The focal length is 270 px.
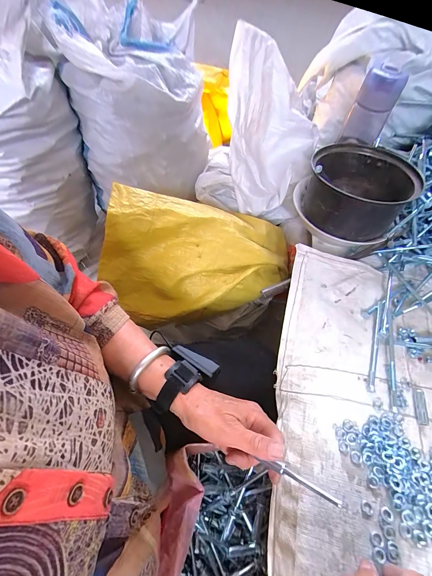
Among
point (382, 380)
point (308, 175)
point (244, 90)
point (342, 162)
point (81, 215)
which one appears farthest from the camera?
point (81, 215)

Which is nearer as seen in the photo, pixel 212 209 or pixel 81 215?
pixel 212 209

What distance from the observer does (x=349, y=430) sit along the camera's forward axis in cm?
34.0

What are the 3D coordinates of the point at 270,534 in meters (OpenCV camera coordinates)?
(0.062, 0.281, 0.304)

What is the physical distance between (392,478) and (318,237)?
14.73 inches

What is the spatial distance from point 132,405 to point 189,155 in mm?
441

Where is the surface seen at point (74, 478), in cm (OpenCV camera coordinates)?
(-10.4, 14.0, 19.7)

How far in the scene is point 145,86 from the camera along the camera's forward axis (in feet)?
1.342

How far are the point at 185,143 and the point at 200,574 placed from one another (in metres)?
0.678

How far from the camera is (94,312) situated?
1.046 feet

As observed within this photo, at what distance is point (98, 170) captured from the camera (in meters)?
0.505

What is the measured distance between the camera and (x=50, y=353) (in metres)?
0.220

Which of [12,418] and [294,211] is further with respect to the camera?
[294,211]

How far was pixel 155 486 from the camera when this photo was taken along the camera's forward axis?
0.327 m

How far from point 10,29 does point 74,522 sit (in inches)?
22.10

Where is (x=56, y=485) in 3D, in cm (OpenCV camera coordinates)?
(-11.0, 13.6, 18.4)

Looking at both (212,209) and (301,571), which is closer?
(301,571)

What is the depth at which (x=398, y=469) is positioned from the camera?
311 mm

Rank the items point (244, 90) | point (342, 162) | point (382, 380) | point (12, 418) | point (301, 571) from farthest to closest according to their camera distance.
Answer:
point (342, 162), point (244, 90), point (382, 380), point (301, 571), point (12, 418)

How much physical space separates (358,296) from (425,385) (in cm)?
14.9

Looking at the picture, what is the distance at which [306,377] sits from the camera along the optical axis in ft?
1.207

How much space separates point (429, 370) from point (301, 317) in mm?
197

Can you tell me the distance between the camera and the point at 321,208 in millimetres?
432
